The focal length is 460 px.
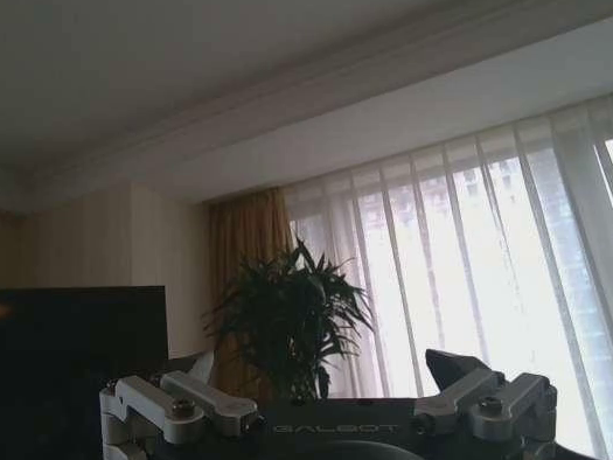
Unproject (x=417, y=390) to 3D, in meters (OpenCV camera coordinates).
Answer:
(0.555, 0.806, 2.270)

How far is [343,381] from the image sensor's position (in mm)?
2563

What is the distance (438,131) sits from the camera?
236.8 cm

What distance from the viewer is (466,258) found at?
8.040ft

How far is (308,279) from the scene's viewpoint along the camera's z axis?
182.7cm

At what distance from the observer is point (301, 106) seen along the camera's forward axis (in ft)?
6.666

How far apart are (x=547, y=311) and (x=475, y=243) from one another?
478 mm

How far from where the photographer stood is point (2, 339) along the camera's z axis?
5.812ft

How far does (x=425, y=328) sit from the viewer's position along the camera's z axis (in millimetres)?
2442

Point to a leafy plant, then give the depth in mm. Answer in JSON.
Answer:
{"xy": [294, 316], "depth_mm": 1873}

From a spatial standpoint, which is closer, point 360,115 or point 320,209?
point 360,115

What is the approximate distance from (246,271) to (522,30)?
4.598 ft

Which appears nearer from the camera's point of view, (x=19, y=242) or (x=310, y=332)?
(x=310, y=332)

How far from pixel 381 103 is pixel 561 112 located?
1.132 meters

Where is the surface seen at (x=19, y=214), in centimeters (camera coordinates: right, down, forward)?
(-163.4, -9.0, 257.0)

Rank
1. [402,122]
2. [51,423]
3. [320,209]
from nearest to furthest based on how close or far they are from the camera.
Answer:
[51,423], [402,122], [320,209]

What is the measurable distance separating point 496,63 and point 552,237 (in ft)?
3.253

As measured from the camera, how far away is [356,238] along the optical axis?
2717 millimetres
